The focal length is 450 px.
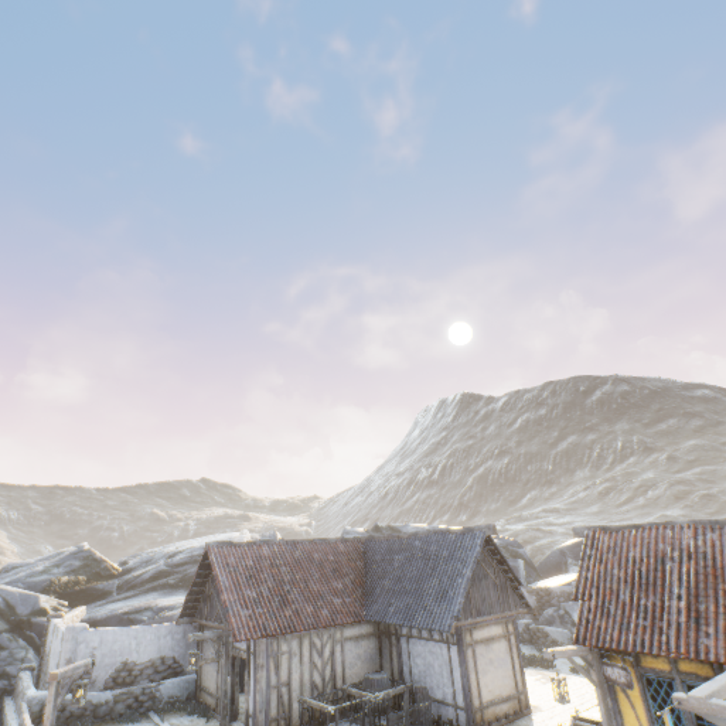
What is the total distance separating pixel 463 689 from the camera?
48.4 feet

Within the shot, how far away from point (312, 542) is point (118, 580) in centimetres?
2122

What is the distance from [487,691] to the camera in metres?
15.1

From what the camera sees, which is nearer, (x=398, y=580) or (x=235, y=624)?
(x=235, y=624)

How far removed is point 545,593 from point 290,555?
16597 mm

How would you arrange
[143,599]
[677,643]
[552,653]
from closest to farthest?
[677,643]
[552,653]
[143,599]

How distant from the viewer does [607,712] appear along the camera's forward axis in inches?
467

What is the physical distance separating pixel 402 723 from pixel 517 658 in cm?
463

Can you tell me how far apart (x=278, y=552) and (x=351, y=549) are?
3.84 m

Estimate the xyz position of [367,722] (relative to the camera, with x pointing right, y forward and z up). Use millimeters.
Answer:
(61, 14812, -11845)

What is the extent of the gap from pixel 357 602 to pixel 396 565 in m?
2.15

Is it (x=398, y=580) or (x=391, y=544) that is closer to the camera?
(x=398, y=580)

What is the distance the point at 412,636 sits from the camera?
659 inches

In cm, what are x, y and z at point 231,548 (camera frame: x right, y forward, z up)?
(-541, 1795, -757)

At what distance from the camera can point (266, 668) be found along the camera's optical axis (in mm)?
14773

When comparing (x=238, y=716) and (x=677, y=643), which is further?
(x=238, y=716)

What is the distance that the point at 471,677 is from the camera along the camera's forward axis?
14921 millimetres

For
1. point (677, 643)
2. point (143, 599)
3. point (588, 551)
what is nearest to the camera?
point (677, 643)

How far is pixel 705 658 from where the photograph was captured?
10391 mm

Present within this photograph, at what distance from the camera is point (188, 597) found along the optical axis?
1827 cm

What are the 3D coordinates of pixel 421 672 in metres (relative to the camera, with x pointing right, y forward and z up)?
(1.97, 16.18, -11.07)

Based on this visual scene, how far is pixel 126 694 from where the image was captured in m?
16.9

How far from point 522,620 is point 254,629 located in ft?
60.7
